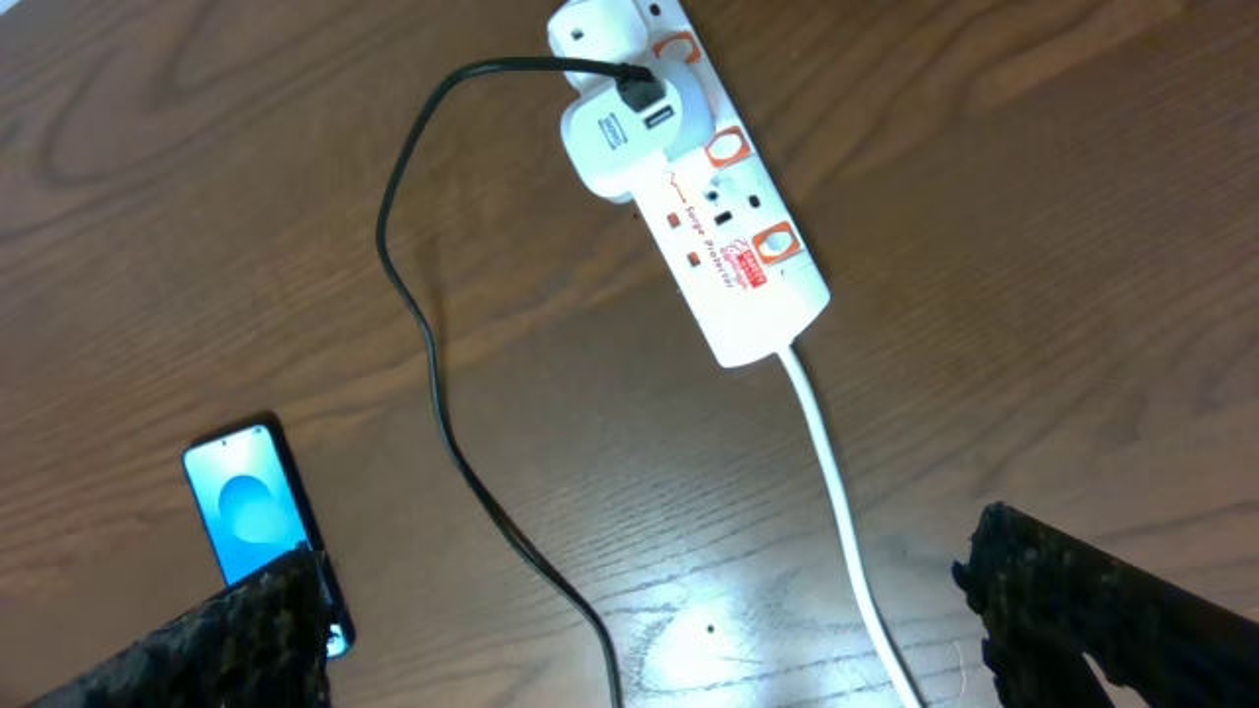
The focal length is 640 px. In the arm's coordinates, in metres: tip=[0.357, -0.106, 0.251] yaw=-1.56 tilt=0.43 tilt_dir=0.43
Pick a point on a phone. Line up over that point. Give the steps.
Phone: at (239, 461)
Where the gripper would land: (713, 398)
Error right in the picture ≈ -0.298 m
Error up in the picture ≈ -0.047 m
Picture right, in the arm's axes = (cos(yaw), sin(yaw)) = (cos(-1.56), sin(-1.56)) = (0.011, -1.000)
Picture up, in the arm's axes = (-sin(yaw), cos(yaw)) = (1.000, 0.011)
Move = error right × picture right + error up × picture up = -0.298 × (0.011, -1.000) + (-0.047) × (1.000, 0.011) = (-0.050, 0.297) m
Goal = tip + move = (0.357, -0.106) + (-0.050, 0.297) = (0.307, 0.191) m
Distance to move = √((-0.050)² + 0.297²) = 0.301 m
Lined up before the move (within 0.02 m)? 0.301 ≥ 0.02, so no
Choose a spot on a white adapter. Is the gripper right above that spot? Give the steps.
White adapter: at (665, 154)
Where the gripper would land: (713, 398)
Error right in the picture ≈ -0.019 m
Error up in the picture ≈ 0.116 m
Picture right, in the arm's axes = (cos(yaw), sin(yaw)) = (cos(-1.56), sin(-1.56)) = (0.011, -1.000)
Picture up, in the arm's axes = (-sin(yaw), cos(yaw)) = (1.000, 0.011)
Move = error right × picture right + error up × picture up = -0.019 × (0.011, -1.000) + 0.116 × (1.000, 0.011) = (0.116, 0.020) m
Goal = tip + move = (0.357, -0.106) + (0.116, 0.020) = (0.473, -0.086) m
Distance to move = √(0.116² + 0.020²) = 0.118 m
Lined up (within 0.02 m)? 0.118 ≥ 0.02, so no
